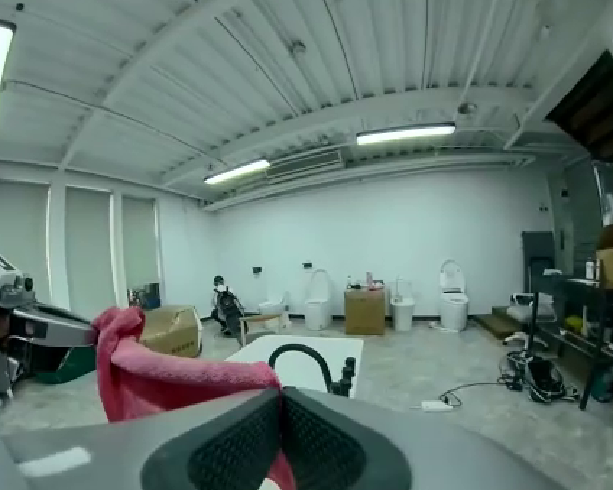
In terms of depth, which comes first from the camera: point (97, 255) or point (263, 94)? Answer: Between point (97, 255) and point (263, 94), the one more in the foreground is point (263, 94).
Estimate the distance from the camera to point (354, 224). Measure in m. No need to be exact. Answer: From the look of it, point (354, 224) is 4.1 m from the camera.
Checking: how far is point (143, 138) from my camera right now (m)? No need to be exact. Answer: Looking through the camera, point (143, 138) is about 2.4 m away.
